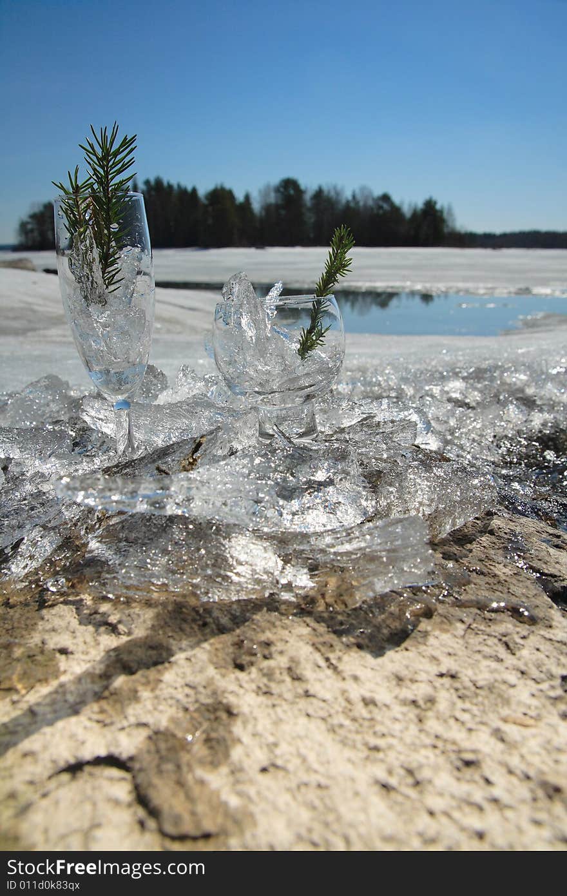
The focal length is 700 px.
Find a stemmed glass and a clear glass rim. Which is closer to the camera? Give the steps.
Stemmed glass: pixel (109, 303), depth ≈ 43.8 cm
Clear glass rim: pixel (282, 299), depth ≈ 50.7 cm
Depths: 43.8 < 50.7
Closer: stemmed glass
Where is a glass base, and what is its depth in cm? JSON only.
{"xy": [288, 422], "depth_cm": 51.5}
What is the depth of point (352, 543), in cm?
38.1
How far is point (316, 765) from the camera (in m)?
0.276
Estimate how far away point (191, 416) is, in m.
0.543
